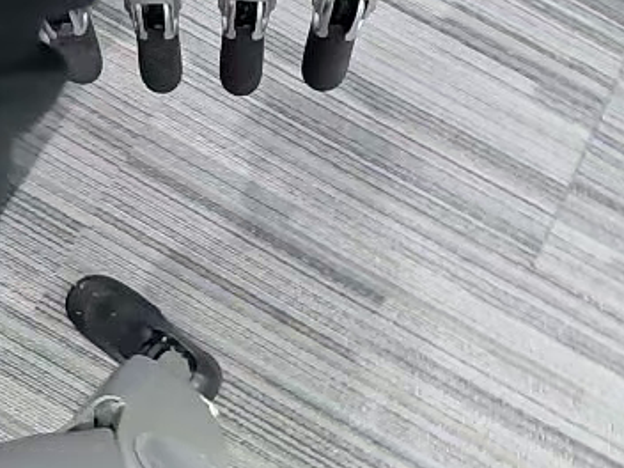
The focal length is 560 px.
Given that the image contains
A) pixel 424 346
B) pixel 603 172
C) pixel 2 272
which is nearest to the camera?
pixel 2 272

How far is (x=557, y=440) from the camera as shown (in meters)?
0.661

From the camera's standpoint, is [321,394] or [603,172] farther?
[603,172]

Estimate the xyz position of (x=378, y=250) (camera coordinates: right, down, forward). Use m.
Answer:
(0.069, 0.018, 0.637)

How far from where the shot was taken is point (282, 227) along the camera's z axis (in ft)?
2.016

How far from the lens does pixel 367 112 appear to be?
2.135 feet

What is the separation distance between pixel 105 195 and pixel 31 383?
0.207 meters

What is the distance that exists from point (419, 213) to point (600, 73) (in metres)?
0.281

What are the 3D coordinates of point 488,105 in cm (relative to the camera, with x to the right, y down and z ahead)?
(19.8, -14.9, 68.5)

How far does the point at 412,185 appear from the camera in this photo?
0.653 meters

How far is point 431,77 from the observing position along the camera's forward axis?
67.3 cm

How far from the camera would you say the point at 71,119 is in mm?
572

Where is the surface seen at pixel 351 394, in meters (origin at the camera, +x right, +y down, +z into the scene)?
(0.038, 0.167, 0.615)

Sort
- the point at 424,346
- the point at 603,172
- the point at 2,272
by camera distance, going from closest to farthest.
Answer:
the point at 2,272 → the point at 424,346 → the point at 603,172

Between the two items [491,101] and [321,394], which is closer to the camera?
[321,394]

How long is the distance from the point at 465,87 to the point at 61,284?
1.658 ft

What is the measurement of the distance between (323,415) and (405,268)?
179 millimetres

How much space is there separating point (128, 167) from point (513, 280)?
0.438 m

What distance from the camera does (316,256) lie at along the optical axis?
62.0 cm

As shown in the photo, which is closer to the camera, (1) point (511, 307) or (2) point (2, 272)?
(2) point (2, 272)

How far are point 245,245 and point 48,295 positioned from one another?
0.215 m

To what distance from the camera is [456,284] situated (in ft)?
2.141

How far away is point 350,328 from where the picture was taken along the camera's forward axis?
62.1 cm
